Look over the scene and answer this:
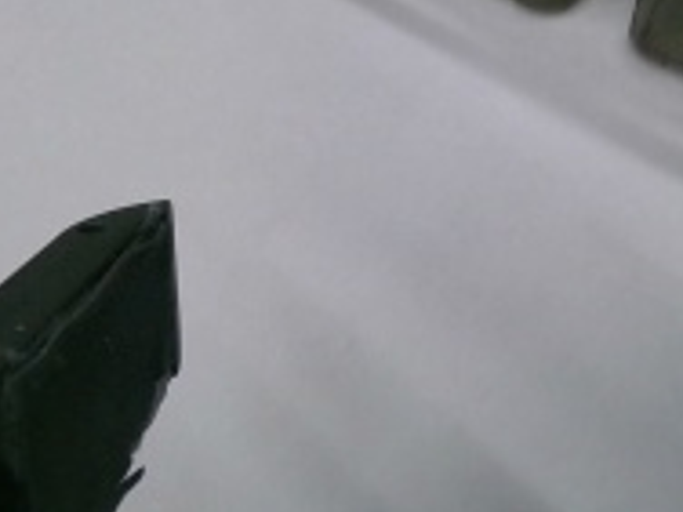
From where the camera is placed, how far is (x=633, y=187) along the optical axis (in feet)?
0.587

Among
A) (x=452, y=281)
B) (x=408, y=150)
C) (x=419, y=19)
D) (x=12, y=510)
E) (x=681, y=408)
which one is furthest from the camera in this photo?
(x=419, y=19)

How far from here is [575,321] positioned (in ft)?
0.526

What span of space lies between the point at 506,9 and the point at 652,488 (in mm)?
140

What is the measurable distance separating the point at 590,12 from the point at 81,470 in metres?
0.192

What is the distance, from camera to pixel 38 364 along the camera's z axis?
6.8 cm

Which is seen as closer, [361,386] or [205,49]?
[361,386]

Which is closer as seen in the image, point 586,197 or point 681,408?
point 681,408

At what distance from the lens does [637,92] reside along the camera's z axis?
7.74 inches

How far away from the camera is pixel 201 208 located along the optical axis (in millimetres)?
191

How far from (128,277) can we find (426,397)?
85mm

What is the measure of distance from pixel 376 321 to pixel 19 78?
133 millimetres

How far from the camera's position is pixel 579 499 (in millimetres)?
140

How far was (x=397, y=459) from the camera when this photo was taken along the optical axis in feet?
0.486

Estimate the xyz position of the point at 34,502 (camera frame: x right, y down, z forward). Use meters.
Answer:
(-0.025, 0.020, 0.068)

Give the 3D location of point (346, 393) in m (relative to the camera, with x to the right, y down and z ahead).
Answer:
(0.002, 0.027, 0.157)

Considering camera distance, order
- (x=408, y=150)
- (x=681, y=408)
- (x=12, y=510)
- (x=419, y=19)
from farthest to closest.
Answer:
1. (x=419, y=19)
2. (x=408, y=150)
3. (x=681, y=408)
4. (x=12, y=510)

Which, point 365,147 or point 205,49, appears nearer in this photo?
point 365,147

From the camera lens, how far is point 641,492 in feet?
0.456

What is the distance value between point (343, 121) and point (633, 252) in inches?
3.11

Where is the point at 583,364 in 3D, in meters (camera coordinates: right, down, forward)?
(0.048, 0.021, 0.155)

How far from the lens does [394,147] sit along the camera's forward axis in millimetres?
194

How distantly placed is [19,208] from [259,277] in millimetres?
66
